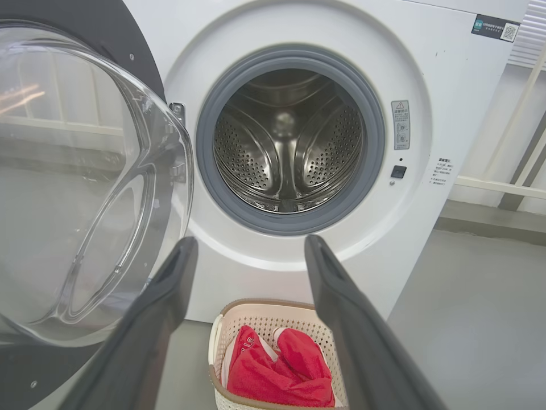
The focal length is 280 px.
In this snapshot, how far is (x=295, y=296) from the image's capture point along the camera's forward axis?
23.80 inches

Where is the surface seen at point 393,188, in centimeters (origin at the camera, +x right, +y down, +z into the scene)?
(21.2, -3.0, 51.0)

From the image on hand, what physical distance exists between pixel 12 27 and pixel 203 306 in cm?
58.4

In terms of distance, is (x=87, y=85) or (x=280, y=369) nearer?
(x=87, y=85)

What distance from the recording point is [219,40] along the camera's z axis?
399 mm

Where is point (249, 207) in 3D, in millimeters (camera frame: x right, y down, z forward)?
(-46, 5, 554)

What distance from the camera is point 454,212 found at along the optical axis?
1438mm

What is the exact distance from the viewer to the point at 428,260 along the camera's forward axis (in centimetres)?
111.1

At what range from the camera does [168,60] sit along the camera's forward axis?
1.295ft

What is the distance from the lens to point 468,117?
43.8 cm

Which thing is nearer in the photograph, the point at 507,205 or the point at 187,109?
the point at 187,109

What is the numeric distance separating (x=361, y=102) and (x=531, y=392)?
2.514 feet

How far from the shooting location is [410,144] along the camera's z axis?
474 mm

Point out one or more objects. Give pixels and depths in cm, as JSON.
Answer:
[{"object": "cream basket", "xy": [256, 314], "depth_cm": 59.8}, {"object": "white washing machine", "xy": [432, 85], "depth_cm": 41.8}]

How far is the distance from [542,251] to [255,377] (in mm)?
1495

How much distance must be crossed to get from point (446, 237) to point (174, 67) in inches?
52.64

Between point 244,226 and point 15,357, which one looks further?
point 244,226

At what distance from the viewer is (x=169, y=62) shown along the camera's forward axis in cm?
39.7
